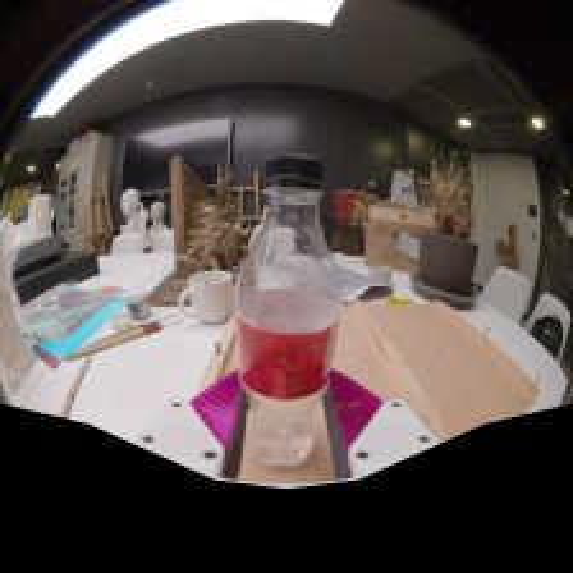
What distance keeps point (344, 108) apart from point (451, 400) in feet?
9.96

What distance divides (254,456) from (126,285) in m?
0.70

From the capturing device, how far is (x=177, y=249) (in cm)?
57.5

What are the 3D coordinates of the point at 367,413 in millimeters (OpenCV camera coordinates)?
(38, 62, 90)

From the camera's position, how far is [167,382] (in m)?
0.26

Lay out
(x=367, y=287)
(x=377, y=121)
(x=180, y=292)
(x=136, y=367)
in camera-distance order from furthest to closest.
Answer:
(x=377, y=121)
(x=367, y=287)
(x=180, y=292)
(x=136, y=367)

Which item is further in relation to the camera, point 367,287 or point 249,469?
point 367,287

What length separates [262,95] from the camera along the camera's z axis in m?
1.93

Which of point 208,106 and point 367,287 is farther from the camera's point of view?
point 208,106

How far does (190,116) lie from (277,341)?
3.01 metres

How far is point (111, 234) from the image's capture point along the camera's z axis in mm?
2117

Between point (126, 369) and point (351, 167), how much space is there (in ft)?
9.10

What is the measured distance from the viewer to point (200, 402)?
3.86 inches

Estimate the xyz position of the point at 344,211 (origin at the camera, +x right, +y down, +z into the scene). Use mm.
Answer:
(550, -727, 2061)

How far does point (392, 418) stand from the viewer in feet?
0.26

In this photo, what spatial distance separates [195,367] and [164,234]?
4.545 ft

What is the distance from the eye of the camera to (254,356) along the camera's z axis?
103 mm

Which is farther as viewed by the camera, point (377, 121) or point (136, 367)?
point (377, 121)

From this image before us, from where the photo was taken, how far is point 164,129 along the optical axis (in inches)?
73.05

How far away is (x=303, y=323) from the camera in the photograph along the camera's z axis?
94 mm

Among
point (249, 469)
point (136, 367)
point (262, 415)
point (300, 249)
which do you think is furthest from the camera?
point (136, 367)

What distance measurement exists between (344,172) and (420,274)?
216.1 cm

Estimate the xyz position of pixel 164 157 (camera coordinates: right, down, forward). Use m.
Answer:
(-1.439, -1.498, 1.992)
